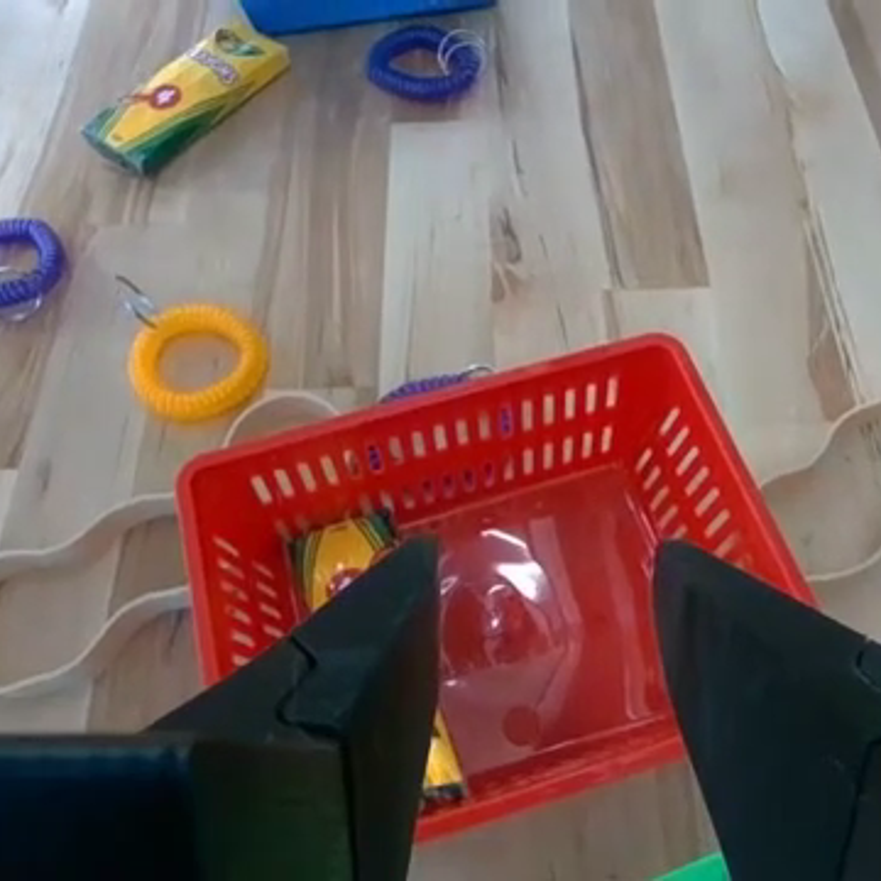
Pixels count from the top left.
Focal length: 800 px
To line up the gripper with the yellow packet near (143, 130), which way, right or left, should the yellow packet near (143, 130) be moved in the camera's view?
Right.
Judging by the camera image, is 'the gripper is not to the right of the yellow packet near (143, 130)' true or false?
False.
